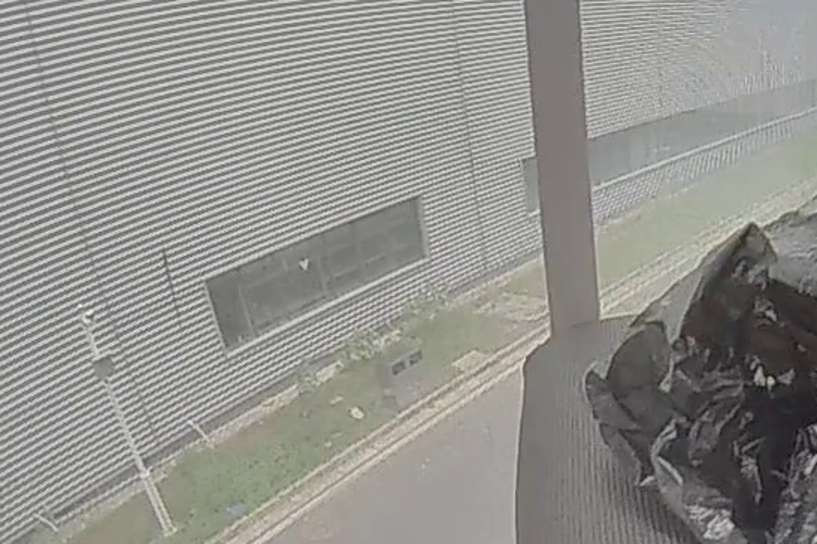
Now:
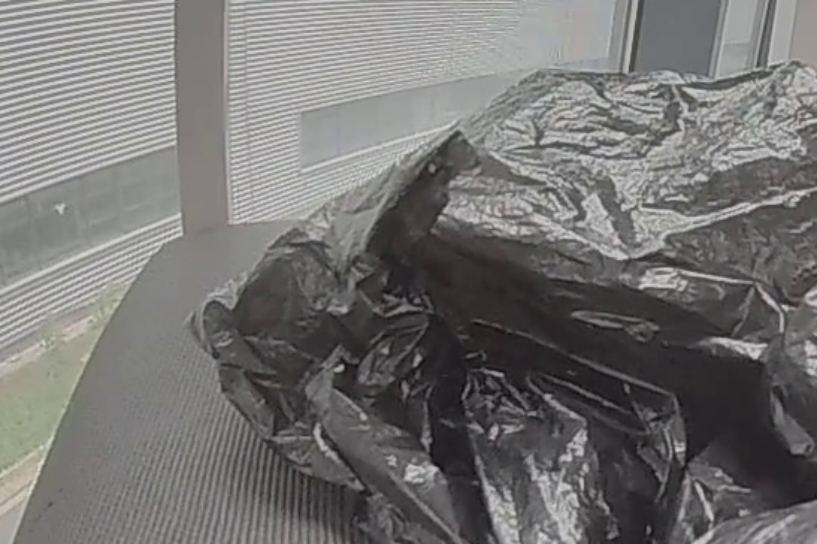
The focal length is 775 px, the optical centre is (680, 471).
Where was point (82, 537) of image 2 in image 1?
out of view
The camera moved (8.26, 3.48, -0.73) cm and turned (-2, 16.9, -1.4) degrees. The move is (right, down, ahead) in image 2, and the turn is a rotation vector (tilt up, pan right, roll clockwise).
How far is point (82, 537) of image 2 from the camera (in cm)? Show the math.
Match in image 1: out of view, so can't triangulate
Depth by eye ~ 15.5 cm
